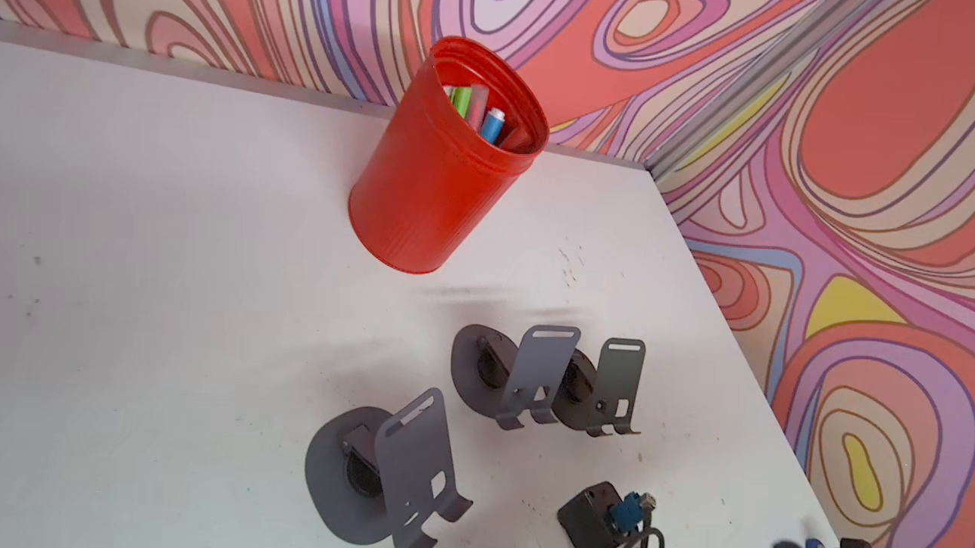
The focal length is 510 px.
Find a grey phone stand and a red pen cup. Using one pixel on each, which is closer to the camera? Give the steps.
Grey phone stand: at (379, 458), depth: about 28.5 cm
Red pen cup: at (434, 180), depth: about 37.8 cm
Depths: 28.5 < 37.8
Answer: grey phone stand
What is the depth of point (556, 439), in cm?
46.4
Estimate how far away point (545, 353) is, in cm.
40.0
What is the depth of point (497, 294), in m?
0.51
